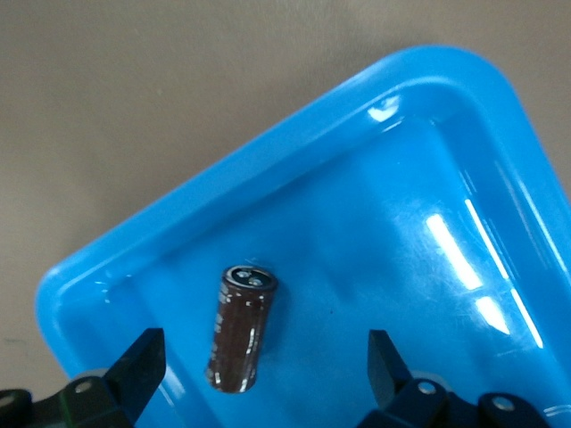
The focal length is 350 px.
| the capacitor @ (240,330) width | 25 mm |
| the capacitor @ (240,330) longest dimension | 70 mm |
| farther object (the blue tray @ (294,151) | the capacitor @ (240,330)) | the capacitor |
